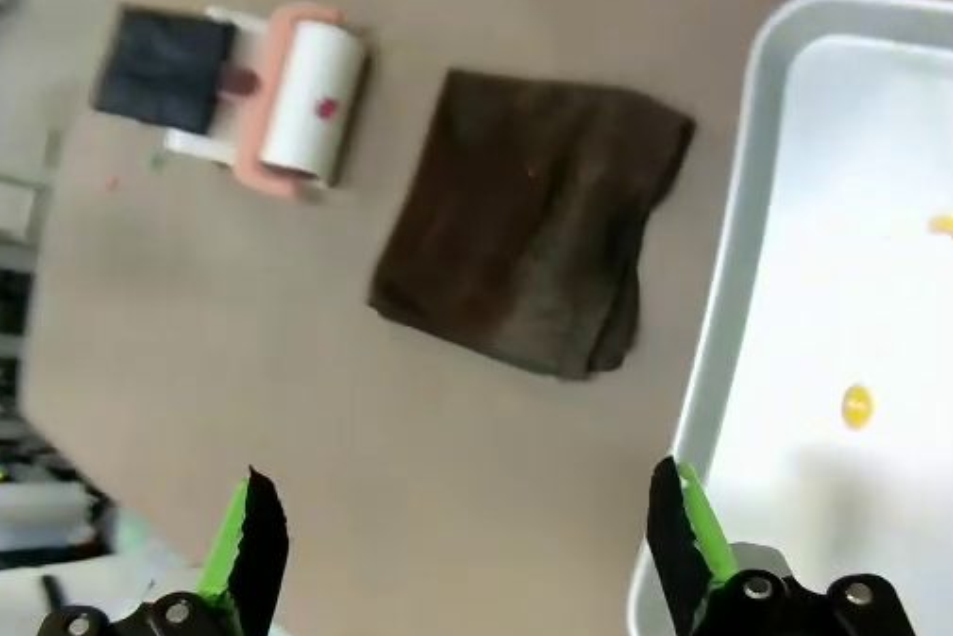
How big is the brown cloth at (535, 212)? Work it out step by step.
True size: about 16.0 cm
Endpoints: (488, 354), (578, 86)
Apparent size = sqrt((578 - 488)^2 + (354 - 86)^2) = 283 px
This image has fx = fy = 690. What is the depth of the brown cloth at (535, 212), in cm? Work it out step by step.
Depth = focal length * true size / apparent size = 690 * 16.0 / 283 = 39.0 cm
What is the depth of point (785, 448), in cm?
29.5
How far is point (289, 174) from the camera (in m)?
0.458
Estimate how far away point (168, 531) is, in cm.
54.7
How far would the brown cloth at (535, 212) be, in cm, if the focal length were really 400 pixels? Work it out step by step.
Depth = focal length * true size / apparent size = 400 * 16.0 / 283 = 22.6 cm
